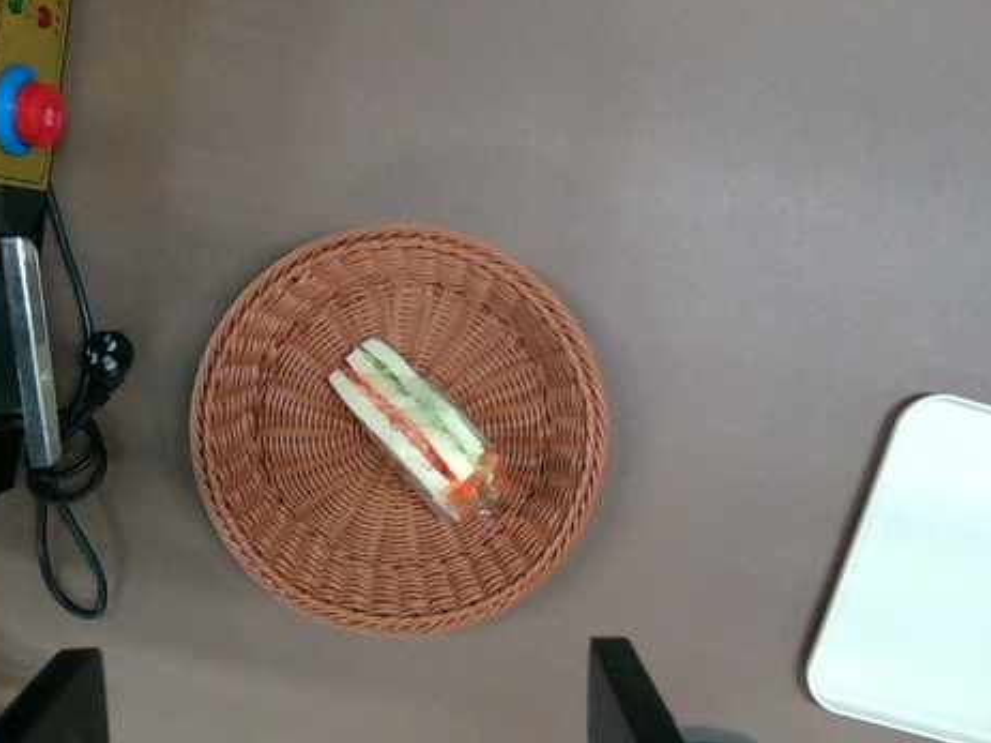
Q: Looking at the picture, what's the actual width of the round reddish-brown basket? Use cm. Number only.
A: 29.5
